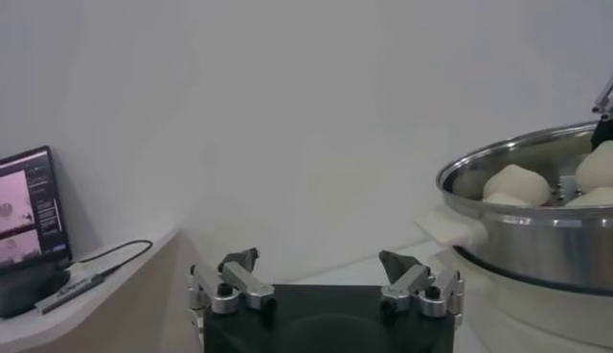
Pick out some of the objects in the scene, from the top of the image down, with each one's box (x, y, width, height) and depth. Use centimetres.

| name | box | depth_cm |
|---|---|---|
| metal steamer pot | [436, 123, 177, 172] | 25.3 |
| white steamed bun | [484, 164, 67, 42] | 40.9 |
| white steamed bun | [483, 193, 46, 13] | 41.3 |
| white electric cooker base | [431, 250, 182, 103] | 32.7 |

